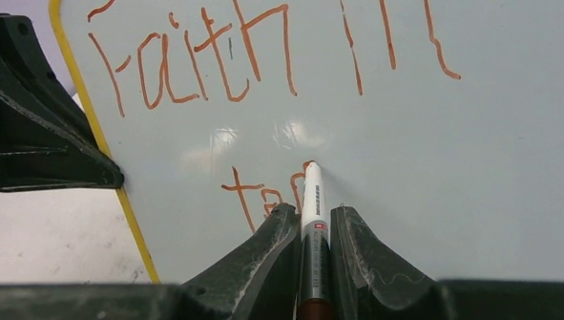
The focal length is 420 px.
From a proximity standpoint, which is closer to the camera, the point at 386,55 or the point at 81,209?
the point at 386,55

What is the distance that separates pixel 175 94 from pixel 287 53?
7.2cm

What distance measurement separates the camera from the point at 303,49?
0.214 m

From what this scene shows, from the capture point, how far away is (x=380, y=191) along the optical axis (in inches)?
8.96

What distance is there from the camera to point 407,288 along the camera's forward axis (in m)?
0.072

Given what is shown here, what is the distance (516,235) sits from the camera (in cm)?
21.3

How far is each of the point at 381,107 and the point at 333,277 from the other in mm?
126

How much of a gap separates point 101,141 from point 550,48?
0.256 metres

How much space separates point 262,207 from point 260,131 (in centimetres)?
4.8

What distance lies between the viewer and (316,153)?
23.1 centimetres

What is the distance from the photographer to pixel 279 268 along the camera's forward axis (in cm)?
8.7

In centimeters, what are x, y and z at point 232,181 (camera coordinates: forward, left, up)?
(25.3, 2.9, -1.3)

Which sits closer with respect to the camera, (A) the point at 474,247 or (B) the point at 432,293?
(B) the point at 432,293

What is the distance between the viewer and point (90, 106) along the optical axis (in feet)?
0.868

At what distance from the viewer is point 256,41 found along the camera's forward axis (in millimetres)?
220

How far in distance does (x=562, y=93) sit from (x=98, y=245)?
1.573 ft

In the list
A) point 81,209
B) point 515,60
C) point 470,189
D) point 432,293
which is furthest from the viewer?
point 81,209

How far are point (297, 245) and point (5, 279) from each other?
52.4 cm

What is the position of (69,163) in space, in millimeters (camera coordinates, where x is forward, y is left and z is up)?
(270, 131, -2)

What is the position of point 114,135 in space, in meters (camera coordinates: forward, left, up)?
(0.267, 0.102, 0.015)

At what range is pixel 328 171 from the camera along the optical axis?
0.232m

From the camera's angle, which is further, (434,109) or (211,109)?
(211,109)

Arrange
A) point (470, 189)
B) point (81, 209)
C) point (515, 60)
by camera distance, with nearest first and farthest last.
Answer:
point (515, 60) < point (470, 189) < point (81, 209)
